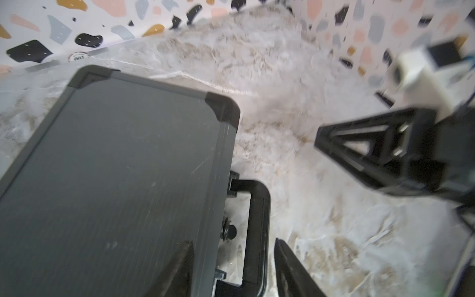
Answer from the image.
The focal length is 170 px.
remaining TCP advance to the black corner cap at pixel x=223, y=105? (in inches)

6.3

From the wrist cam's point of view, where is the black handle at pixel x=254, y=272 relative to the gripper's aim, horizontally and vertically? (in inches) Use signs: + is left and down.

[-0.7, 2.6]

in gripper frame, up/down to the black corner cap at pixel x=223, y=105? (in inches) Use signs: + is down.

-1.7

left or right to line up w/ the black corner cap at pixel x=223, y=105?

left

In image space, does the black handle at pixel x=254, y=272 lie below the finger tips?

yes

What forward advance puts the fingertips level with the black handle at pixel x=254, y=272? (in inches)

1.0

